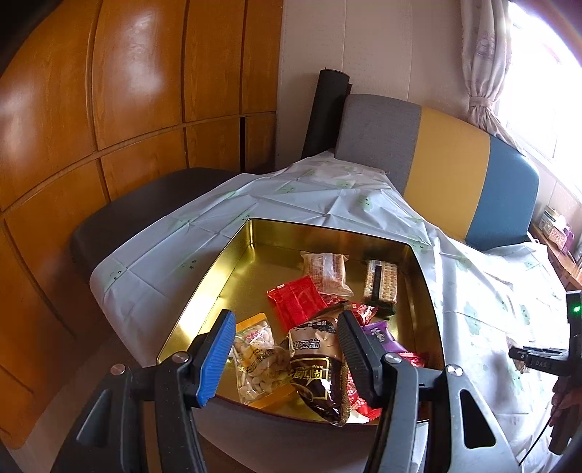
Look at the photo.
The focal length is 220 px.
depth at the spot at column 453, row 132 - 684 mm
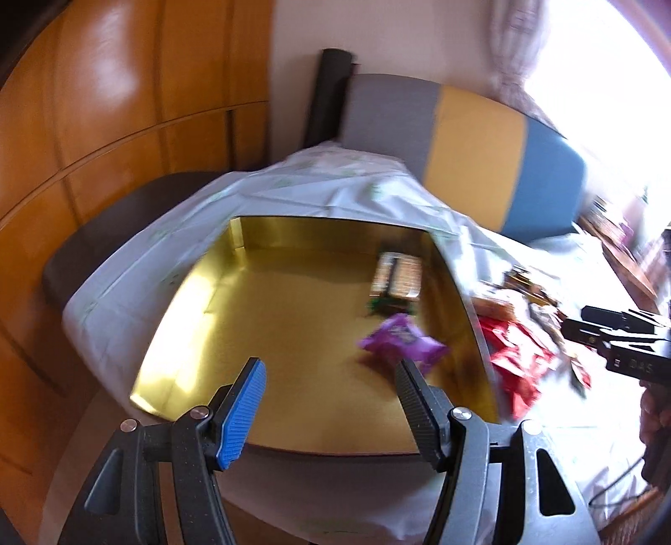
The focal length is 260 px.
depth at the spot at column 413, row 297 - 261 mm
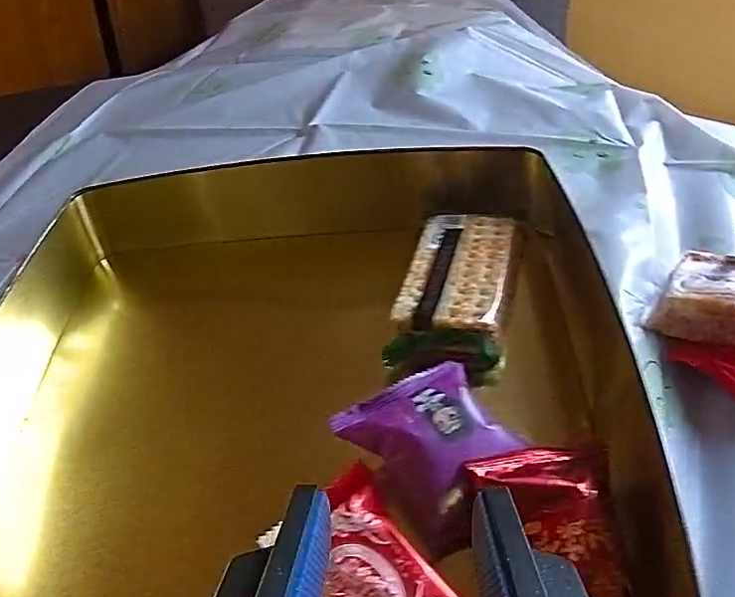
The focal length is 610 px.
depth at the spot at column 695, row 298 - 261 mm
